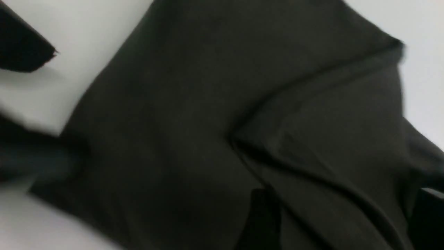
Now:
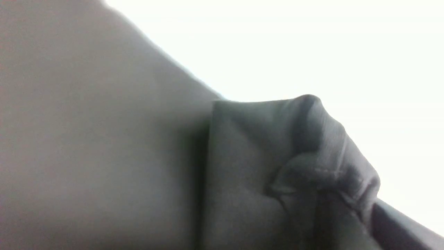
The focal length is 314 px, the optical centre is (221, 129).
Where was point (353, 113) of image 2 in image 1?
out of view
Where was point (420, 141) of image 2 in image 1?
out of view
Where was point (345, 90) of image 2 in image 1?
out of view
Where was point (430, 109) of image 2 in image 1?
out of view
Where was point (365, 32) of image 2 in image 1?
out of view
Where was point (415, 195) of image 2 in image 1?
out of view
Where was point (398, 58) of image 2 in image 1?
out of view
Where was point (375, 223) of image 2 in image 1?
on the gripper
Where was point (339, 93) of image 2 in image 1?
out of view
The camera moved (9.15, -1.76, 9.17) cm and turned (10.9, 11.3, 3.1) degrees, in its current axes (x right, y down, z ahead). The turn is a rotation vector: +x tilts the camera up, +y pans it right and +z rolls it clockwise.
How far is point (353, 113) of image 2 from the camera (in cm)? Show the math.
In image 1: out of view, so can't triangulate
Depth by eye: about 27.3 cm
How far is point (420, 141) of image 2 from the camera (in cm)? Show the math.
In image 1: out of view, so can't triangulate
Depth by eye: about 29.4 cm
